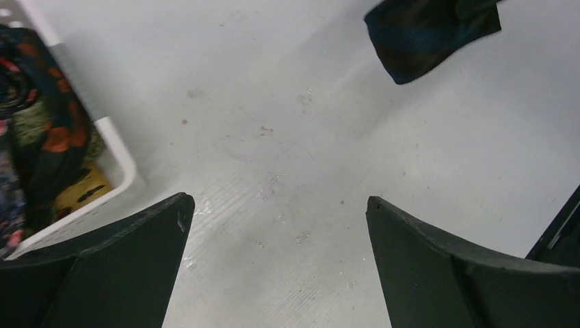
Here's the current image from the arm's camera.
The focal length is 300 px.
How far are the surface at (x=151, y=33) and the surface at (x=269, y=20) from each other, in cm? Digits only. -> 15.1
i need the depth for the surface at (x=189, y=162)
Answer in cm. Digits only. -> 34.1
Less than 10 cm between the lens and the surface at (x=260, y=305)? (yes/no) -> No.
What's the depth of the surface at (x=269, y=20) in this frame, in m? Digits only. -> 0.395
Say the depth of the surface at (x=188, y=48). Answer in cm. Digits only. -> 36.7
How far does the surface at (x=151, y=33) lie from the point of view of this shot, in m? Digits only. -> 0.363
